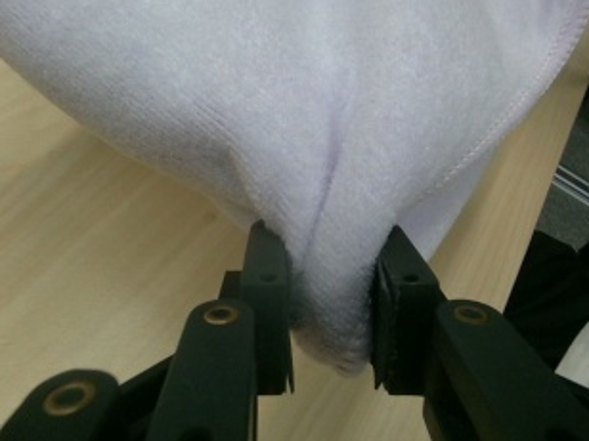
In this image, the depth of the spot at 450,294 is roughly 22.1 centimeters.
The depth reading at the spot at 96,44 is 8.9 centimeters.
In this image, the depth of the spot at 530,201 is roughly 26.6 centimeters.
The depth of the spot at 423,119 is 9.1 centimeters.
